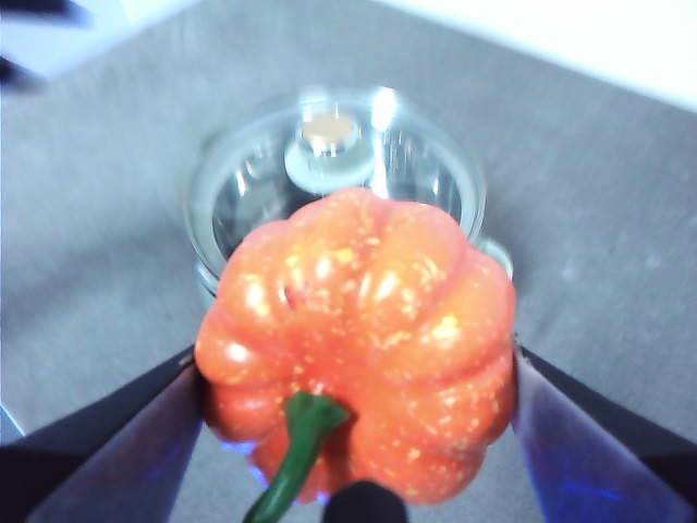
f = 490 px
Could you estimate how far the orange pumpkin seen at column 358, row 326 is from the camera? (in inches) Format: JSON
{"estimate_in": 4.1}
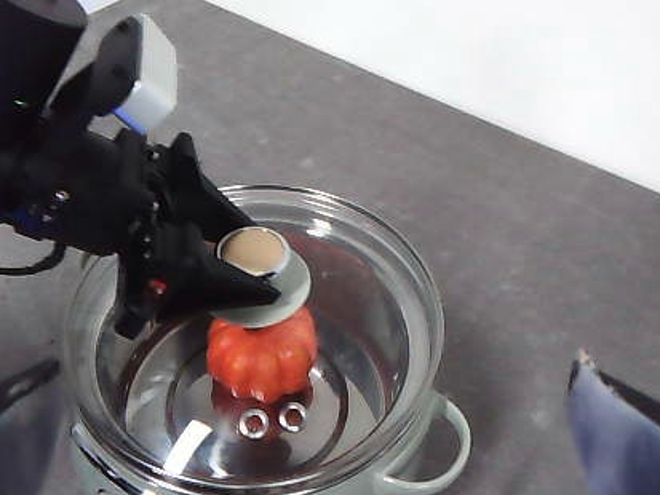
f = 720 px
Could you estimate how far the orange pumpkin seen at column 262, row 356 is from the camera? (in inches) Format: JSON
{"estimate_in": 19.4}
